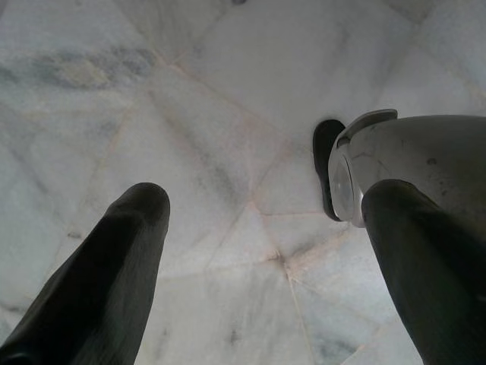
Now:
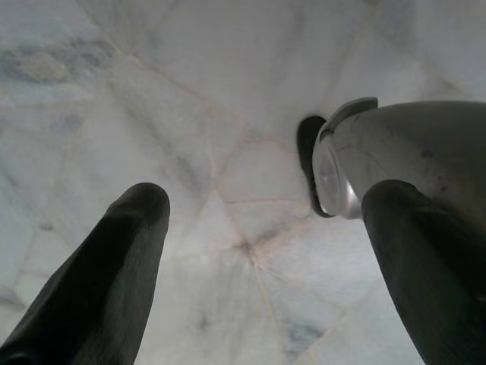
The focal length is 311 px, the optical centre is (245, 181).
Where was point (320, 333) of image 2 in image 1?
[353, 349]
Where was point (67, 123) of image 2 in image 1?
[103, 130]
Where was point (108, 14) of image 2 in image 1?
[152, 23]
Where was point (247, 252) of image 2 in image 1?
[281, 264]
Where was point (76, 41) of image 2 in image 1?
[118, 49]
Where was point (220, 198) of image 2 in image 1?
[257, 210]
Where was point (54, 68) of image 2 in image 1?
[93, 75]
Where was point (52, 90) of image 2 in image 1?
[90, 97]
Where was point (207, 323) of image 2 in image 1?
[237, 337]
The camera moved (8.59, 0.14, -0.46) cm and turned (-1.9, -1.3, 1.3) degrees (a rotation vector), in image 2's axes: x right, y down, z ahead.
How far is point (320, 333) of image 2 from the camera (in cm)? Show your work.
Same point in image 1: (353, 349)
Lens distortion: small
Corrected for the turn = (353, 349) rotated by (1.9, 1.3, -1.3) degrees = (363, 335)
Parallax in x = 363 - 320 = 43 px
Pixels from centre = 363 - 245 = 118 px
Depth = (focal length · move right - pixels from centre · move ahead) / parallax = (311 · 8.59 - 118 · (-0.46)) / 43 = (2671.49 - (-54.28)) / 43 = 2725.77 / 43 = 63.4 cm
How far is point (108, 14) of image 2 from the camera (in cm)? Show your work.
Same point in image 1: (152, 23)
Lens distortion: small
Corrected for the turn = (152, 23) rotated by (1.9, 1.3, -1.3) degrees = (154, 13)
Parallax in x = 154 - 108 = 46 px
Pixels from centre = 154 - 245 = -91 px
Depth = (focal length · move right - pixels from centre · move ahead) / parallax = (311 · 8.59 - (-91) · (-0.46)) / 46 = (2671.49 - 41.86) / 46 = 2629.63 / 46 = 57.2 cm
